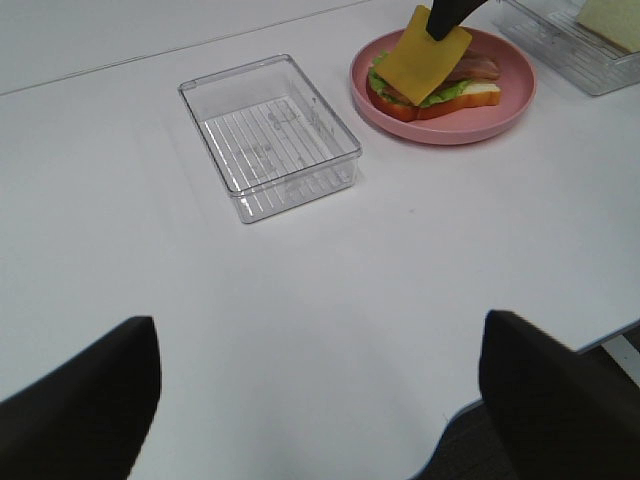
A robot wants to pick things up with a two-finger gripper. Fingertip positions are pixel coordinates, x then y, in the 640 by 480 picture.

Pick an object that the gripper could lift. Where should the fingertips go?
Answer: [[304, 134], [340, 110]]

